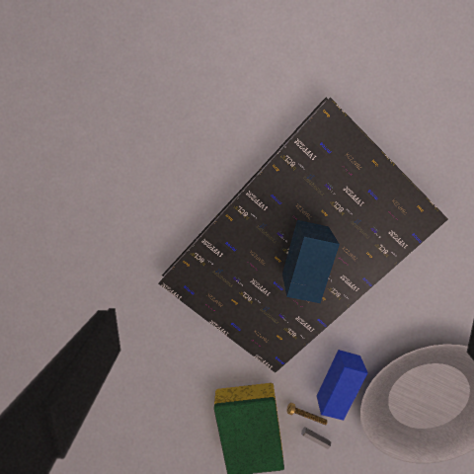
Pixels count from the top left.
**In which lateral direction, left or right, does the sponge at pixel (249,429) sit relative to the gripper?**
left

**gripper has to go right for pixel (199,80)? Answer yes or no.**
No

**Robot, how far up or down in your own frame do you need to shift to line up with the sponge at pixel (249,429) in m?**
down by 0.246

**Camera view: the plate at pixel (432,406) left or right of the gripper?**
right

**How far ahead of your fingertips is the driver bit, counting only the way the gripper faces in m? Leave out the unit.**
0.228

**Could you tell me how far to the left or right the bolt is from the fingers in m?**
right by 0.042

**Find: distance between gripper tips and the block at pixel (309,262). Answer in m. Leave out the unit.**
0.188

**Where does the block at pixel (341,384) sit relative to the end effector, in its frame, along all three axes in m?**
right by 0.070; down by 0.194; forward by 0.209

